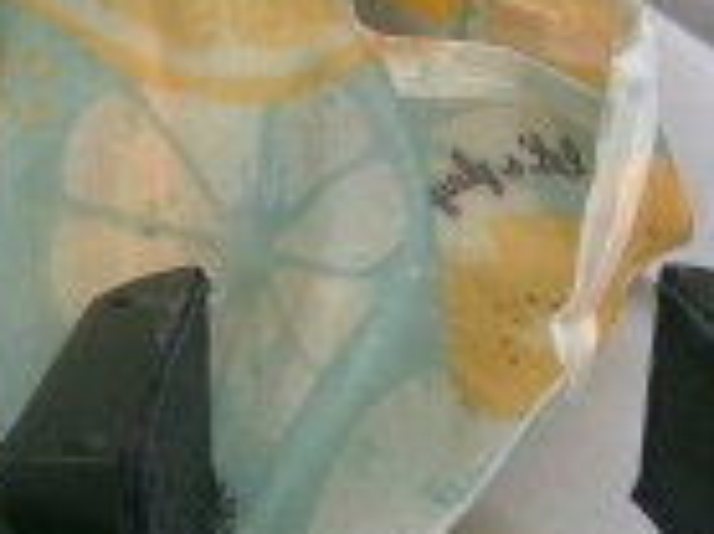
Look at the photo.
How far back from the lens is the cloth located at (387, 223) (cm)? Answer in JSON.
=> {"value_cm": 10.3}
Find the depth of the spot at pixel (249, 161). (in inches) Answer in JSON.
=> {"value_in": 4.1}
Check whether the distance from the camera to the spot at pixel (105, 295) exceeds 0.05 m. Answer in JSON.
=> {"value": true}
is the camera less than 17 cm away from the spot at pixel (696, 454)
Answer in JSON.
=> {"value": true}
